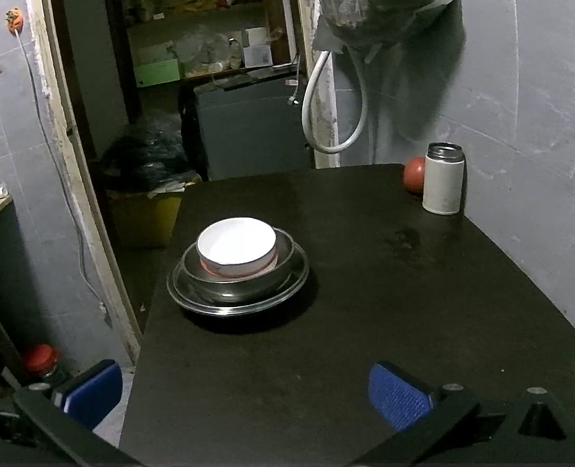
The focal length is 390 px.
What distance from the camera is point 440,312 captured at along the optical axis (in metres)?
0.401

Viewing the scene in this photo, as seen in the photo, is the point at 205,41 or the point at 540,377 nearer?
the point at 540,377

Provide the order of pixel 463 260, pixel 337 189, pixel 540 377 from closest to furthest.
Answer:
pixel 540 377, pixel 463 260, pixel 337 189

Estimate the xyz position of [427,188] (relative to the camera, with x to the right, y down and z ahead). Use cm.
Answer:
(23.6, -7.8, 61.9)

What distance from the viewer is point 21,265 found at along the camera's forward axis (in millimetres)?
1085

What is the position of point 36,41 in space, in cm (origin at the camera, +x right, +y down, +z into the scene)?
(-67.5, -56.0, 81.4)

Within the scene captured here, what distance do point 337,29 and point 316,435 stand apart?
65.3 centimetres

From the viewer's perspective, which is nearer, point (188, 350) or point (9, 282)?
point (188, 350)

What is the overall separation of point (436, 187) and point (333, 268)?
9.74 inches

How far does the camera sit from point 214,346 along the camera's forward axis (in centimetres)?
38.3

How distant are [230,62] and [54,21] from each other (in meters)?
1.360

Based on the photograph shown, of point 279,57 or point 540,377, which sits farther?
point 279,57

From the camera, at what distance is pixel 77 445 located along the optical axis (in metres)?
0.055

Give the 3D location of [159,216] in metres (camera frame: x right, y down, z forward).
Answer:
(-0.687, -0.101, 2.002)

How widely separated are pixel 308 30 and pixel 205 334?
87.7 cm

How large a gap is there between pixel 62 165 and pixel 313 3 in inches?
33.06

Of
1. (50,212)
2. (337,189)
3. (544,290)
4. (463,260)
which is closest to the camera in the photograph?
(544,290)

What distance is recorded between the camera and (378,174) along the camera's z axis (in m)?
0.793

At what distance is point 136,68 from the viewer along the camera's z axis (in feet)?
6.442

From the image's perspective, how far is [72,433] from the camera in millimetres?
58

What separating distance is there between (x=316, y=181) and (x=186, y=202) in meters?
0.262

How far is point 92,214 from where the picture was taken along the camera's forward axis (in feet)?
3.564

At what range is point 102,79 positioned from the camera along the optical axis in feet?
6.157
